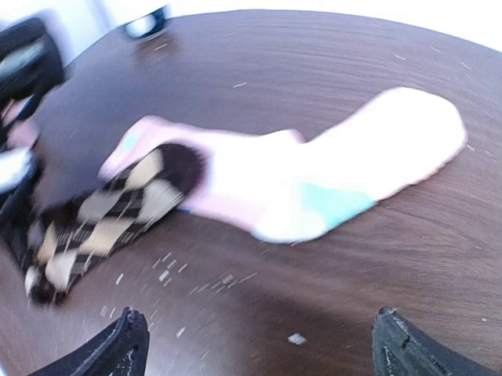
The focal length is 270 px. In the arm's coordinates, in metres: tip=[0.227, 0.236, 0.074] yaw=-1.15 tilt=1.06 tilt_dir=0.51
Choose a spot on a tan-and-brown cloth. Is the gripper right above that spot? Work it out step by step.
Tan-and-brown cloth: at (75, 234)
Spot straight below the gripper: (277, 339)
Gap right in the image ≈ -0.181 m
Gap up in the image ≈ 0.078 m
Image right, in the arm's axes = (cos(yaw), sin(yaw)) = (cos(-1.15), sin(-1.15)) = (0.408, -0.913)
Image up, in the arm's axes = (-sin(yaw), cos(yaw)) = (0.913, 0.408)
Move = gap right * image right + gap up * image up = -0.181 * (0.408, -0.913) + 0.078 * (0.913, 0.408) = (-0.003, 0.197) m
Target = tip + move = (0.227, 0.236) + (-0.003, 0.197) = (0.224, 0.433) m
Distance to move = sqrt((-0.003)^2 + 0.197^2) = 0.197 m
Lined up (within 0.02 m)? 0.197 >= 0.02, so no
